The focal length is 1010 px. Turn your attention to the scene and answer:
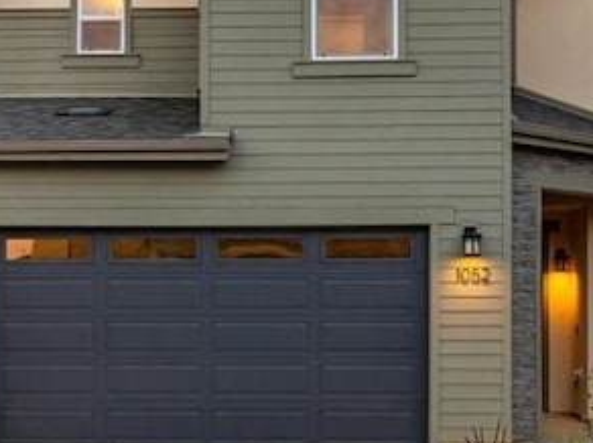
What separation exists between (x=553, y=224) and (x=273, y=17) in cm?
520

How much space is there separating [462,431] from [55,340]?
169 inches

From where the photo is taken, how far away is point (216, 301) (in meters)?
10.6

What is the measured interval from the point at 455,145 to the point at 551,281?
3.84 meters

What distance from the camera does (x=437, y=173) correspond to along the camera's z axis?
10546mm

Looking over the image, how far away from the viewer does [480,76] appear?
34.6 feet

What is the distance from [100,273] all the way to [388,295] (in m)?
3.02

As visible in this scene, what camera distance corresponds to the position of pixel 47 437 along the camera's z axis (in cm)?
1055

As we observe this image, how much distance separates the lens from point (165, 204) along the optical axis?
10450 millimetres

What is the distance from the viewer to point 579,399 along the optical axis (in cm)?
1315

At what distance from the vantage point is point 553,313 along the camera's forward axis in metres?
13.5

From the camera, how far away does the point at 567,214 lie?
13.4 m

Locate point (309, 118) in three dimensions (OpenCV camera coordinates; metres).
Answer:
(0.13, -1.07, 10.53)

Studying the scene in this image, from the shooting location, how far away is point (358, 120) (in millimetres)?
10558

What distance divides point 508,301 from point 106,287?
13.6 feet

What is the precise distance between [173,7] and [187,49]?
1.82 feet

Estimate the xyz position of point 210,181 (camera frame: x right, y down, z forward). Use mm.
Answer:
(-901, -413, 10469)

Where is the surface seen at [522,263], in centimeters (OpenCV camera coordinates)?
(234, 43, 1078)
